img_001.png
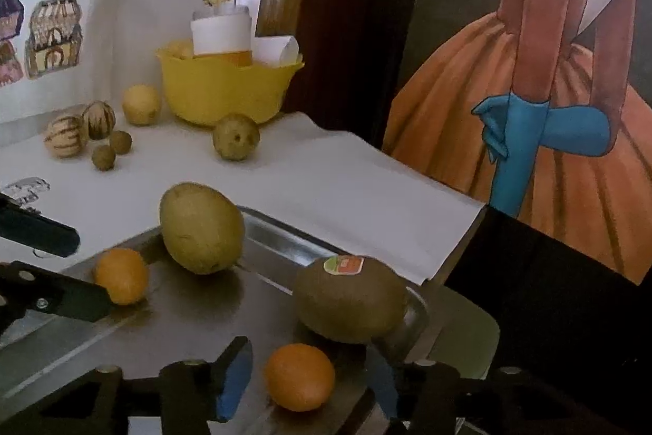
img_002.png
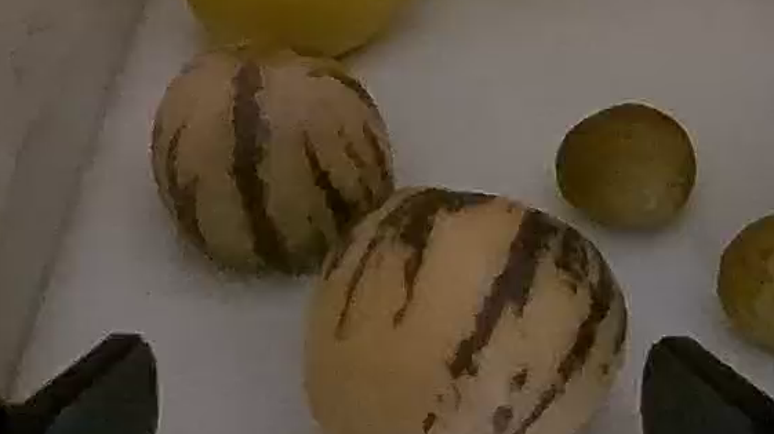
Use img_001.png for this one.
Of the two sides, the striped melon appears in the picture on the left.
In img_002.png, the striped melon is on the left.
